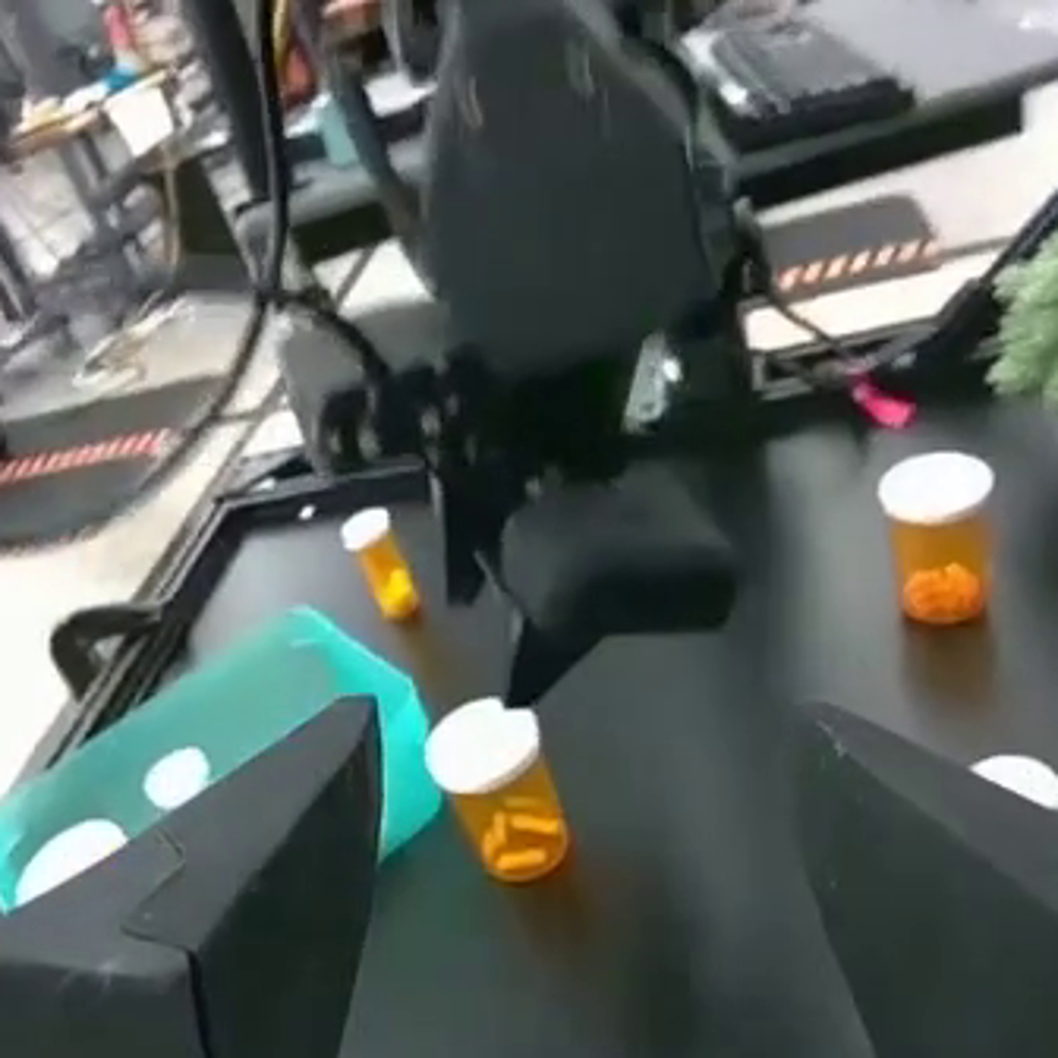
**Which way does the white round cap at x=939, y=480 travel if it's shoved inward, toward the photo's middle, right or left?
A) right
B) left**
B)

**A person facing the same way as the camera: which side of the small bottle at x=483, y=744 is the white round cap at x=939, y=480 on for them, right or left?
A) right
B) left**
A)

